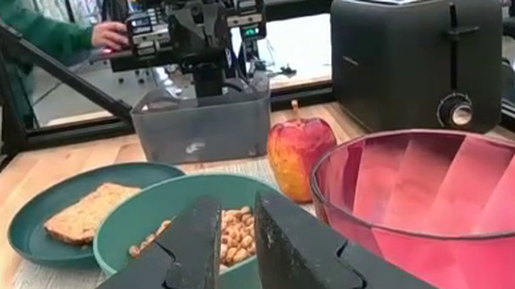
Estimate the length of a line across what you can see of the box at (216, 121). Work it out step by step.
Real size ≈ 18.8 cm
Edge pixels: (136, 131), (269, 115)
Size in pixels = √((269 − 136)² + (131 − 115)²) = 134 px
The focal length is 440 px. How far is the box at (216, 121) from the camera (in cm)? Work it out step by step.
Depth = focal length × real size ÷ size in pixels = 440 × 18.8 ÷ 134 = 61.7 cm
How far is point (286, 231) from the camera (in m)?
0.08
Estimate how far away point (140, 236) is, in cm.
38.8
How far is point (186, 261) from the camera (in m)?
0.07
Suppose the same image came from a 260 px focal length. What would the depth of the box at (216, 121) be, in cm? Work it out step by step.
Depth = focal length × real size ÷ size in pixels = 260 × 18.8 ÷ 134 = 36.5 cm
